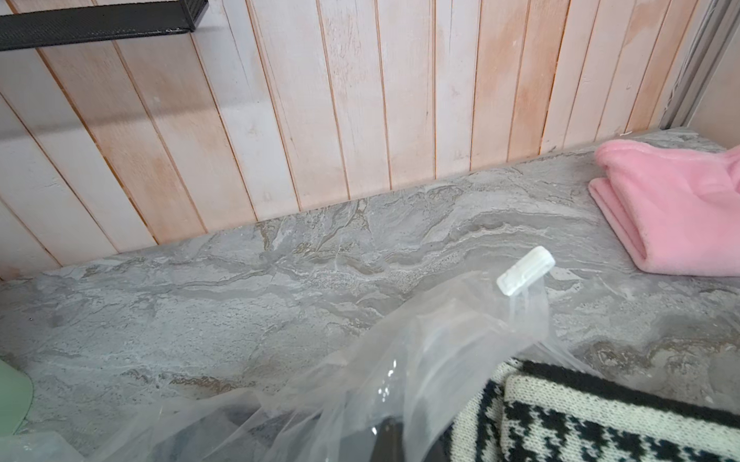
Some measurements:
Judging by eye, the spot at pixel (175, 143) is 45.4 cm from the camera.
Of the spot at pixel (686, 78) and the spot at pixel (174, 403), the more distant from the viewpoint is the spot at pixel (686, 78).
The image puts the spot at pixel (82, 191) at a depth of 46.3 cm.
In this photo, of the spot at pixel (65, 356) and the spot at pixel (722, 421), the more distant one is the spot at pixel (65, 356).
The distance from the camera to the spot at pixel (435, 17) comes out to 42.9 cm.
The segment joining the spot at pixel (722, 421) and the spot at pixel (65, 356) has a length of 54.2 cm.
